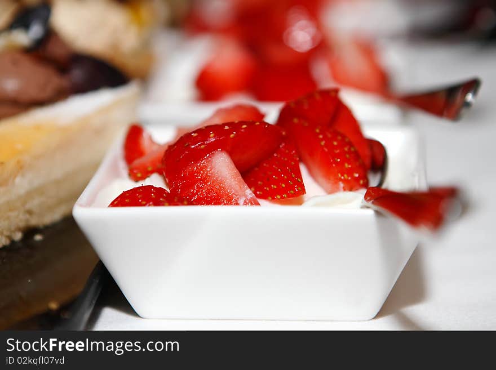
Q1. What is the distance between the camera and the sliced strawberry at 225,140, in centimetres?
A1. 20.2

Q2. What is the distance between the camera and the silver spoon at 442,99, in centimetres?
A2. 24.4

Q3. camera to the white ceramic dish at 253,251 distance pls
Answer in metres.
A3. 0.195

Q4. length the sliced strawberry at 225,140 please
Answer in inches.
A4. 1.2

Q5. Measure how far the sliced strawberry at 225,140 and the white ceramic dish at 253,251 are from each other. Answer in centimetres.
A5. 2.8

